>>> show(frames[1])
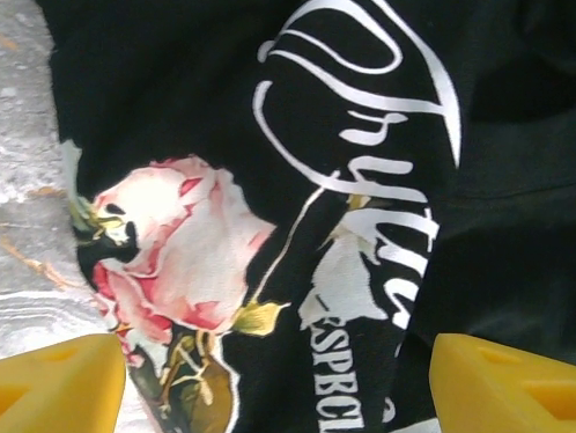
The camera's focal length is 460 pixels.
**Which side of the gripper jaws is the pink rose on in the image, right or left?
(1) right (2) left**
2

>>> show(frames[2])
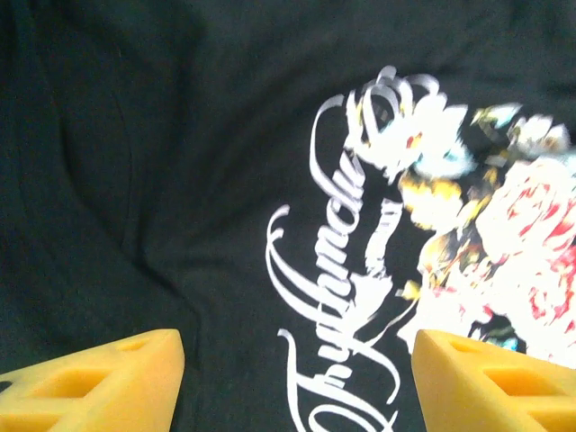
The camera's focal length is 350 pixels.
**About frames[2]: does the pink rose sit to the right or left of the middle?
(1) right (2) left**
1

